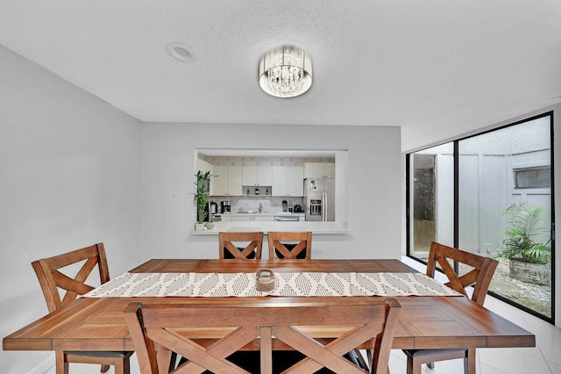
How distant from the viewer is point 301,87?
5.26 ft

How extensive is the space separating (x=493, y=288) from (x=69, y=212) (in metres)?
4.95

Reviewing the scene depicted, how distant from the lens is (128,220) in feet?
9.48

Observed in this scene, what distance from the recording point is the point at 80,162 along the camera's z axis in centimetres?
217

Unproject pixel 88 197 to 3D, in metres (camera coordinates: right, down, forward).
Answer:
(-1.83, 0.10, 2.27)

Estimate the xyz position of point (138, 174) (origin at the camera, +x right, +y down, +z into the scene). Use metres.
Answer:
(-1.85, -0.17, 3.12)

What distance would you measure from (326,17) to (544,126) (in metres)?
3.10

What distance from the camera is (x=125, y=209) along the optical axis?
9.34 feet

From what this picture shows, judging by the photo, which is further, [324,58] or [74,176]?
[74,176]

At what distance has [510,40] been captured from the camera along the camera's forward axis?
1.46 meters

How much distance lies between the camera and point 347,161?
10.8 feet

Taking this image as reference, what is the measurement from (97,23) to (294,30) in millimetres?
1091

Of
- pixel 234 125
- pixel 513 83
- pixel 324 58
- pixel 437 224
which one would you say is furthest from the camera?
pixel 437 224

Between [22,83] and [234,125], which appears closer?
[22,83]

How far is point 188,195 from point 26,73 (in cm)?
186

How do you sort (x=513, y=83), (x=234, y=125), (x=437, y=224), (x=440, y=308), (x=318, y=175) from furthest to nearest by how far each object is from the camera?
1. (x=318, y=175)
2. (x=437, y=224)
3. (x=234, y=125)
4. (x=513, y=83)
5. (x=440, y=308)

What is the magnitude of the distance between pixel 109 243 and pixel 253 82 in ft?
7.40

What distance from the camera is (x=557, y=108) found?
2480mm

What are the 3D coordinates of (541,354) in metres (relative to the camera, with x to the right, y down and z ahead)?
(2.27, 1.45, 2.07)

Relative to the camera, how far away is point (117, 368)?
1.25 metres

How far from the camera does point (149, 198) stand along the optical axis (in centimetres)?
316

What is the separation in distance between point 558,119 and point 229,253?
3612 mm

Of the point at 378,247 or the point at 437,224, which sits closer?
the point at 378,247
